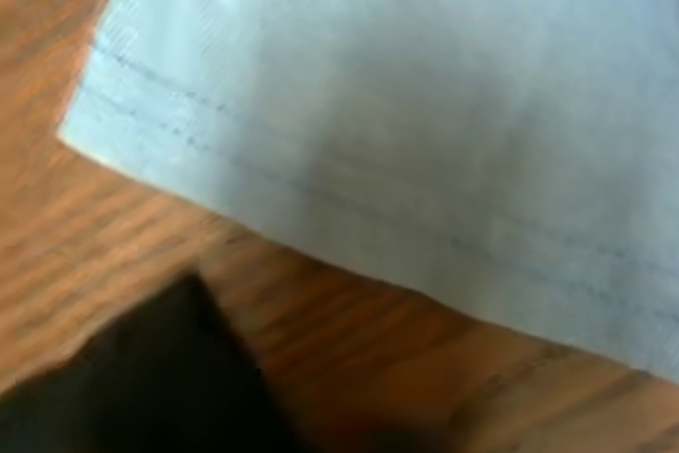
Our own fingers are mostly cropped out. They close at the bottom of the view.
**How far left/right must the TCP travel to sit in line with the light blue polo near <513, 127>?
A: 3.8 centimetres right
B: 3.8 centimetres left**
A

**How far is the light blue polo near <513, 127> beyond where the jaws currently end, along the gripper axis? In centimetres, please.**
1.6 centimetres

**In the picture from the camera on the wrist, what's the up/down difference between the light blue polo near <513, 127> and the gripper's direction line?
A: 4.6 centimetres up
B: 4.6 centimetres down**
A

